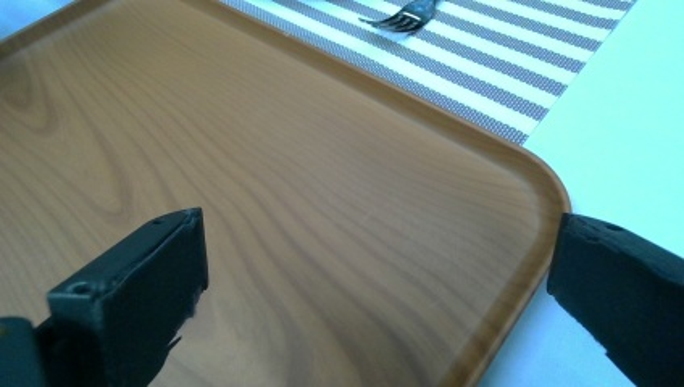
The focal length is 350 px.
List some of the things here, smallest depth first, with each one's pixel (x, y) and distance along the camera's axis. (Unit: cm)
1. brown wooden tray: [360, 231]; 15.7 cm
2. striped placemat: [499, 66]; 20.5 cm

